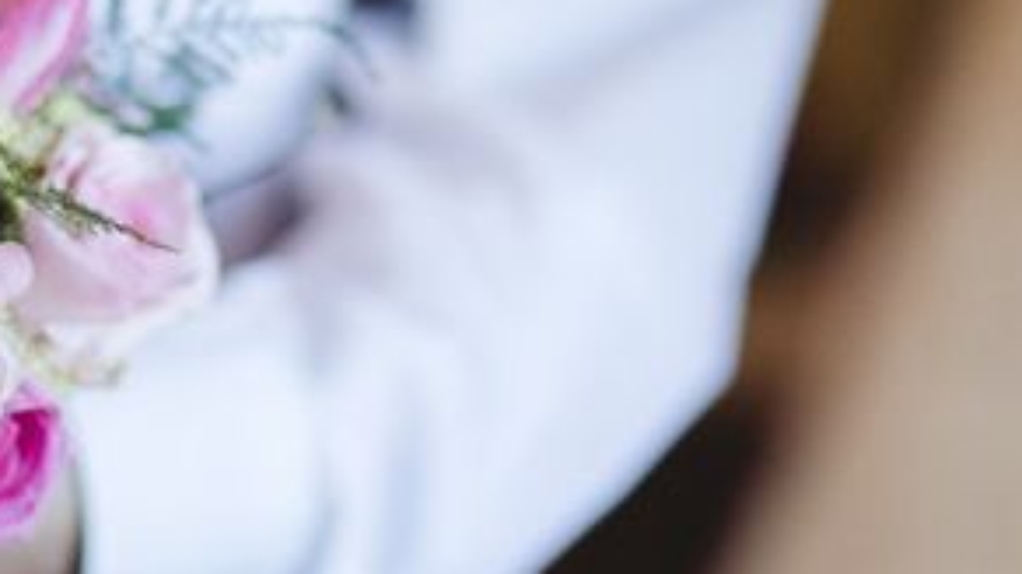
What distance is the surface at (477, 505) from the camera at? Answer in a sentence. Answer: The distance from the camera to the surface at (477, 505) is 77 centimeters.
please estimate depth for the pale pink rose located at (117, 264)
Answer in a sentence. Answer: The scene depth at the pale pink rose located at (117, 264) is 61 centimeters.
Tell me the distance from the camera to the shirt cuff. Answer in a sentence. Answer: The z-distance from the camera to the shirt cuff is 73 centimeters.
between the surface at (645, 40) and the surface at (845, 519) which is further from camera
Answer in a sentence. Answer: Of the surface at (645, 40) and the surface at (845, 519), the more distant from the viewpoint is the surface at (845, 519).
